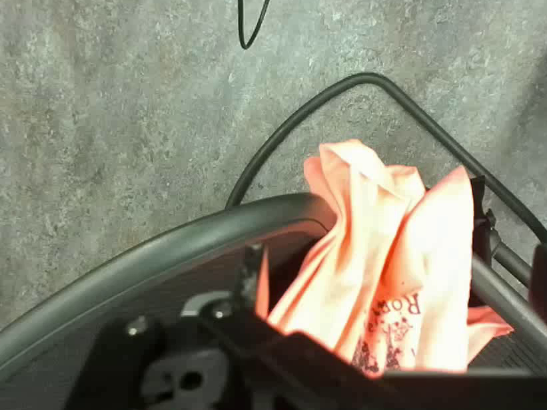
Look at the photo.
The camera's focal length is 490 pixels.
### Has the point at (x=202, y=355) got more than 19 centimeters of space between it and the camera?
Nope.

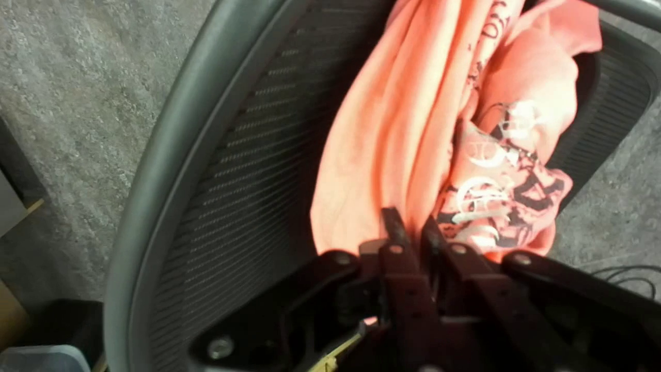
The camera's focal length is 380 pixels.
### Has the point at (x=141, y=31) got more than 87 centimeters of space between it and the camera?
Yep.

